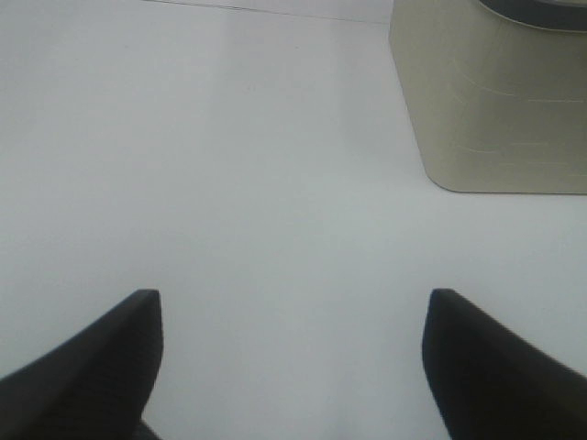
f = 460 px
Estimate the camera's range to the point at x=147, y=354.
11 centimetres.

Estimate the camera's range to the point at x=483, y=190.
46 centimetres.

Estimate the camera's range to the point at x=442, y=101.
42 centimetres.

